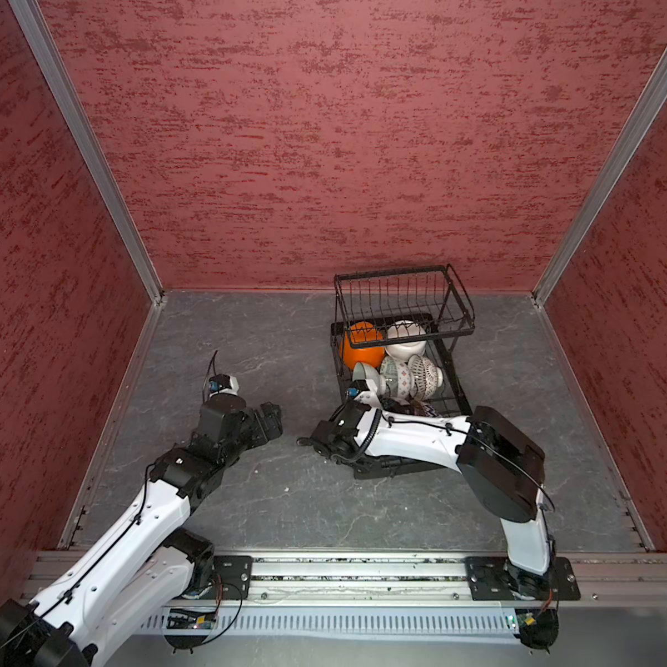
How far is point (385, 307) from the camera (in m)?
0.936
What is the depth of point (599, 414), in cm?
101.7
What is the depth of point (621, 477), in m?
0.933
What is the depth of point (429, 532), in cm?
81.1
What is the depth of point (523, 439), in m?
0.528
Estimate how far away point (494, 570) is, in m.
0.760
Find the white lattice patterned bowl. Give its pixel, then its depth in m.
(425, 378), 0.920 m
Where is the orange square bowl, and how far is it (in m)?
(374, 357), 1.006 m
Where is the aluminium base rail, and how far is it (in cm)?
(277, 577), 76.4 cm
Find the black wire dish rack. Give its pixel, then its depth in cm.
(374, 310), 92.9 cm
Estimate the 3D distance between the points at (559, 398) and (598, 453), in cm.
14.6
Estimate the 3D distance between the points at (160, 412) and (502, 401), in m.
0.847
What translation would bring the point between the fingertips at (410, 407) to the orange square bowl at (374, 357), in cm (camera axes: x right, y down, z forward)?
-5.9, -9.6, 15.0
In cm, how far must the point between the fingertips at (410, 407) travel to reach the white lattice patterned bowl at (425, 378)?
9.7
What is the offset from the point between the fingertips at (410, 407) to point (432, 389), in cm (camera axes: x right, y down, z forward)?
6.4, -2.9, 7.1
